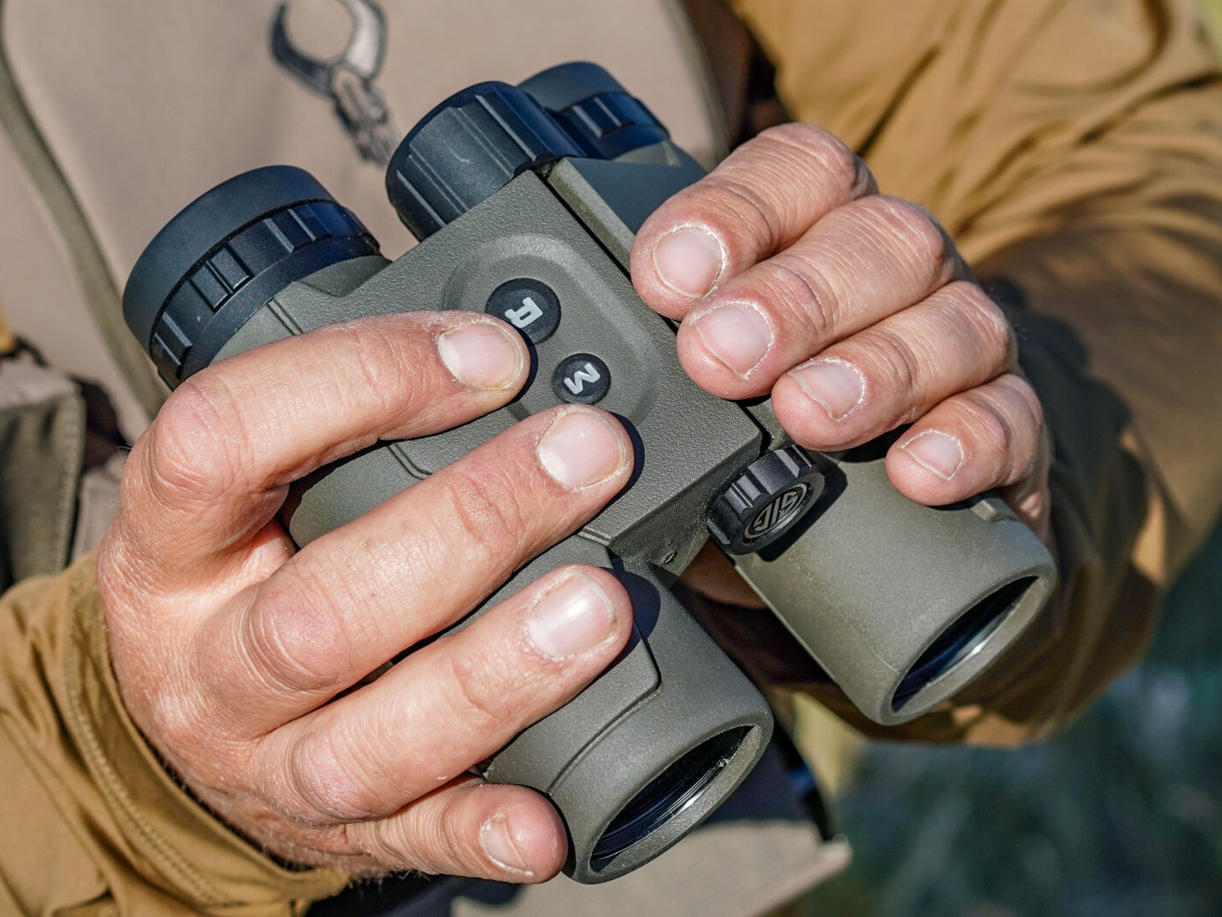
Question: Next: overall length of the binocular focus ring at column 232, row 263. Measure in metres. Reply in plain English.
Answer: The real-world length of the binocular focus ring at column 232, row 263 comes to approximately 0.044 m.

Question: Can you tell whether the binoculars is broader than 0.06 m?
Answer: yep

Question: how far the jacket cuff at column 153, row 783 from the binocular focus ring at column 232, row 263
Measure in metres. Reply in plain English.
Answer: The 3D distance between the jacket cuff at column 153, row 783 and the binocular focus ring at column 232, row 263 comes to 0.107 m.

